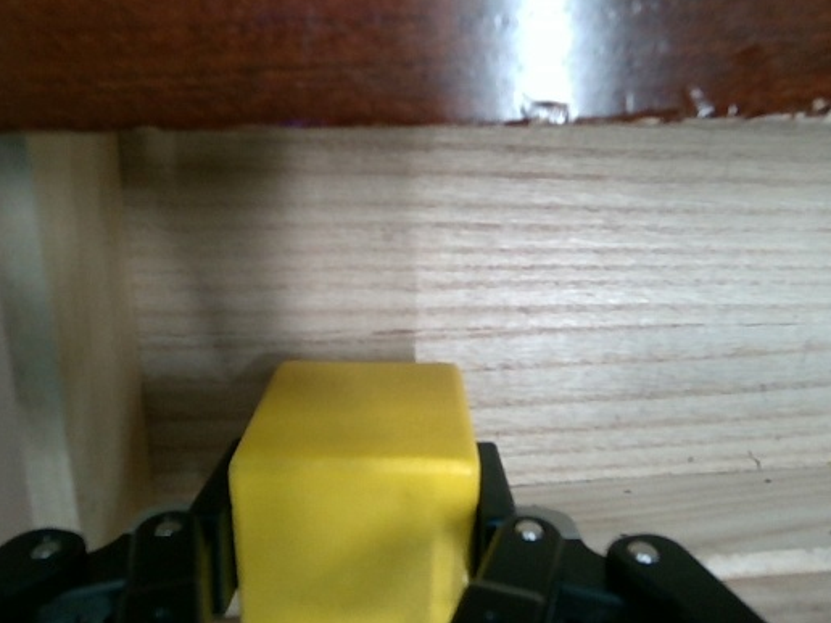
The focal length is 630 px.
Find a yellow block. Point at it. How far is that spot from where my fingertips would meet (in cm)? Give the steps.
Where the fingertips would meet: pixel (368, 475), depth ≈ 16.4 cm
Yellow block: pixel (358, 472), depth ≈ 12.9 cm
Ahead = object depth - fingertip depth = 12.9 - 16.4 = -3.5 cm
Right of the fingertips ≈ 0.0 cm
Down from the fingertips ≈ -1.3 cm
Total distance = √(ahead² + right² + down²) = √((-3.5)² + 0.0² + (-1.3)²) = 3.7 cm
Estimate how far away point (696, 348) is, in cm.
20.2
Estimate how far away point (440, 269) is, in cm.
18.6
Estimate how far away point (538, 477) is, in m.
0.205
